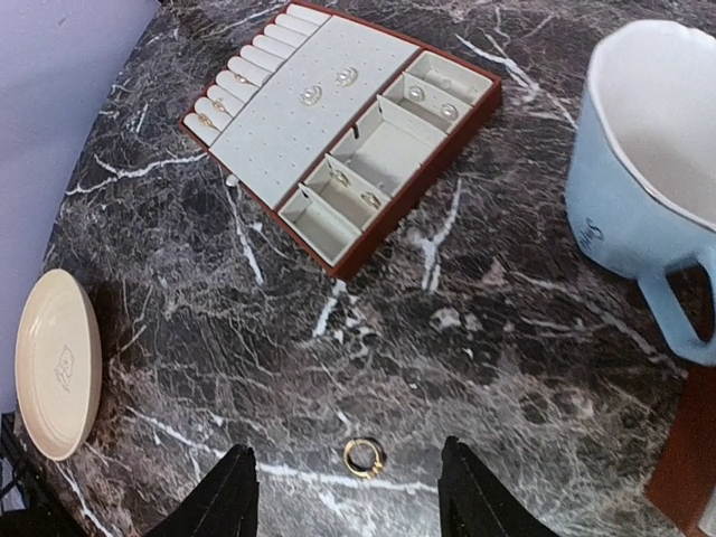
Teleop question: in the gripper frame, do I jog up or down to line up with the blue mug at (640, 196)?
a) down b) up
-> b)
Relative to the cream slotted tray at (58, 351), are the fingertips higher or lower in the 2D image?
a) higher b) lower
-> b)
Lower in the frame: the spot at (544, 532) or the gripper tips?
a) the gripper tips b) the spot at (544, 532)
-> b)
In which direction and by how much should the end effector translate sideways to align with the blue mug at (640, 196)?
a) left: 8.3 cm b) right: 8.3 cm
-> b)
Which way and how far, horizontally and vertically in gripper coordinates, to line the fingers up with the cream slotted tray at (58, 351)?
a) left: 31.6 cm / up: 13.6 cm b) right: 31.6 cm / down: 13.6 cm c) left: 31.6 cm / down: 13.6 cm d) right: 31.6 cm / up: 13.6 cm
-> c)
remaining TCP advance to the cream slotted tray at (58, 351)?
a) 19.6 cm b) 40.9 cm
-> a)
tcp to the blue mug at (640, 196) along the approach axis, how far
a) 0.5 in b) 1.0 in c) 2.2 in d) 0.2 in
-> b)
